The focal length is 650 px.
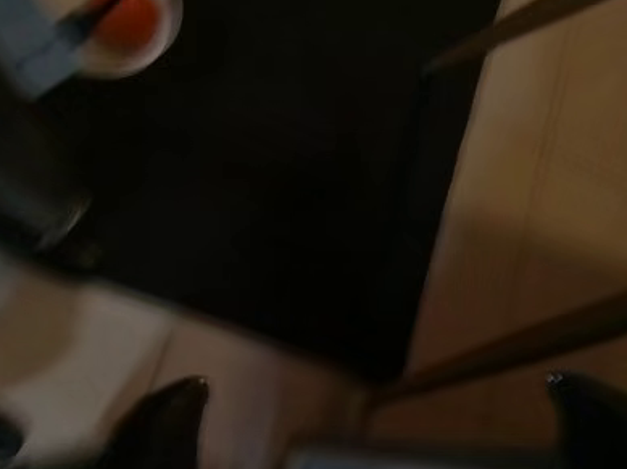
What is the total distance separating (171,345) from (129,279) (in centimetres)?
11.4

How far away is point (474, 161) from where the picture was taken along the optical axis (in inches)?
46.27

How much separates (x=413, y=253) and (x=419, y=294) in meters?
0.066

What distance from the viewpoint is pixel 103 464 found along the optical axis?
0.271 feet

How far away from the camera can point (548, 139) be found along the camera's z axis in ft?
4.081

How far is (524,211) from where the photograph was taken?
1188mm

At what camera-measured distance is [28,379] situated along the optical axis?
2.865ft

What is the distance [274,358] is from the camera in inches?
38.64

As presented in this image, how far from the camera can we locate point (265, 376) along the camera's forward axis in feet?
3.189

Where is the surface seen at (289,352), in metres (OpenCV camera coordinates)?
(-0.037, 0.180, 0.989)

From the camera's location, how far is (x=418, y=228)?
1069 millimetres

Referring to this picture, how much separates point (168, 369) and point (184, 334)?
5.6cm

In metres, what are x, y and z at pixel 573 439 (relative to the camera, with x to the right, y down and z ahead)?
(0.042, 0.033, 0.102)

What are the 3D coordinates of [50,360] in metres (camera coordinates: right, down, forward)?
(-0.358, 0.172, 0.887)

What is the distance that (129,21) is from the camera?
0.698 meters

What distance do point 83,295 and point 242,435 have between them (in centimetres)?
30.4
